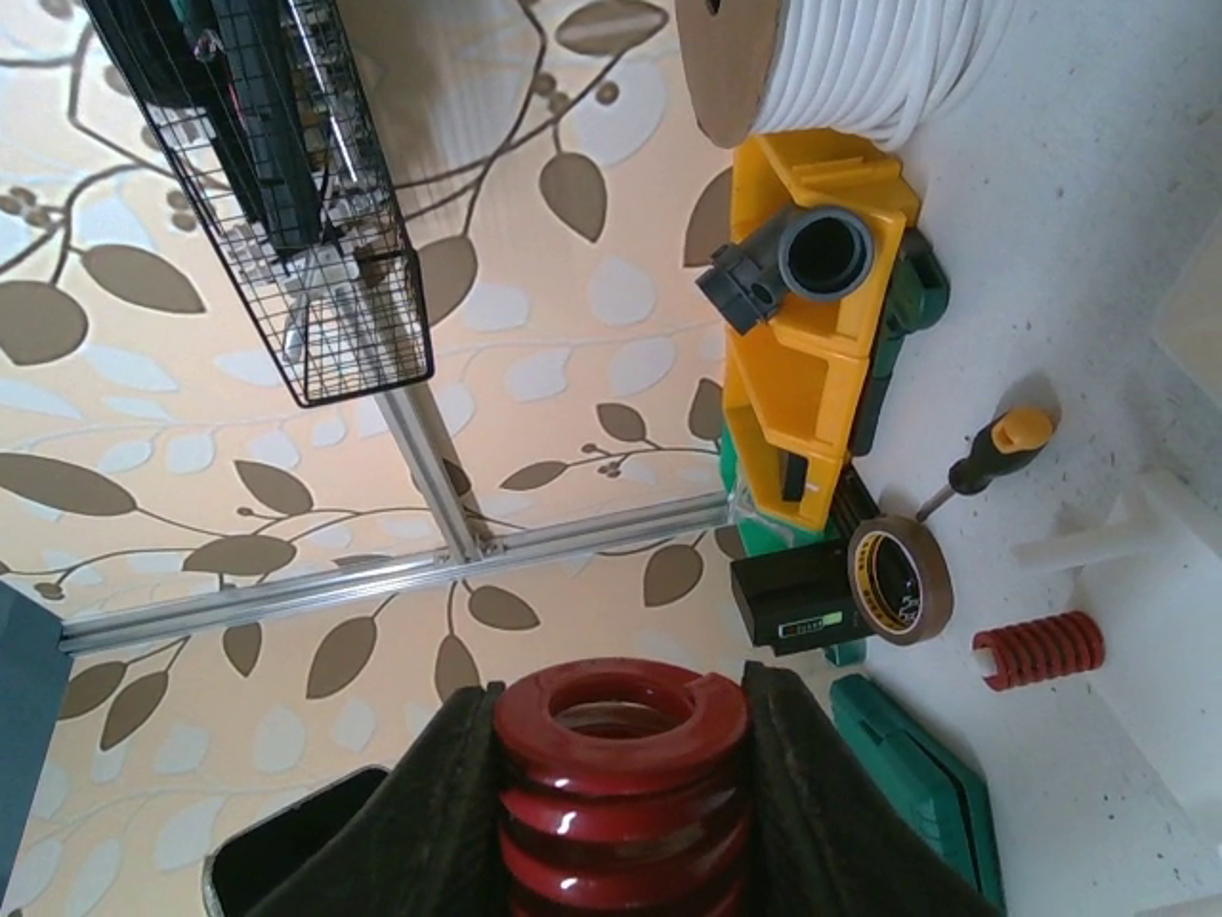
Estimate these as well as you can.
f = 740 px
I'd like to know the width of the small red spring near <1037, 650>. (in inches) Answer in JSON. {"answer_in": 1.1}
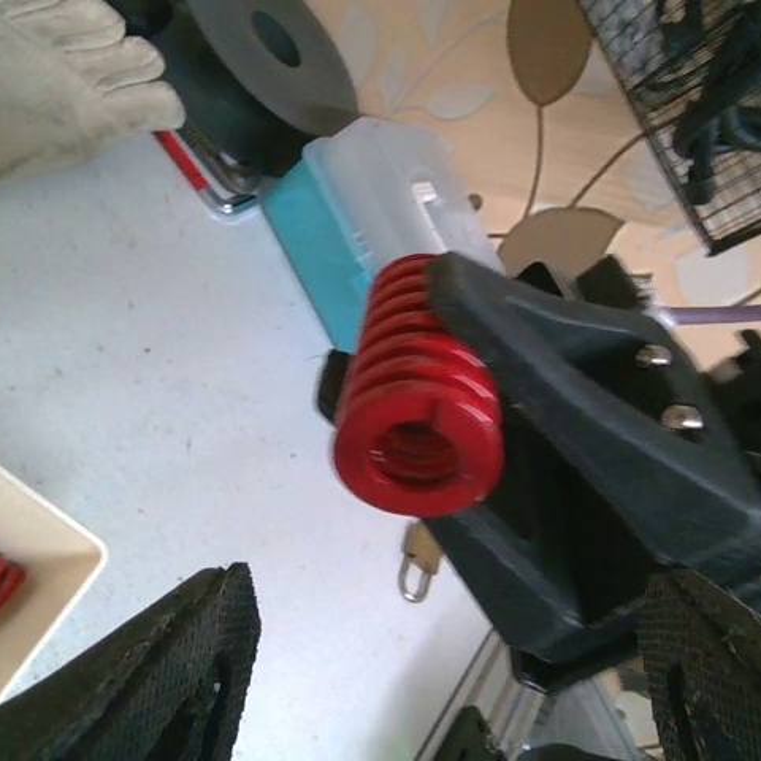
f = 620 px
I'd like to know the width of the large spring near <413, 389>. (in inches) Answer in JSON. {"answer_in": 1.2}
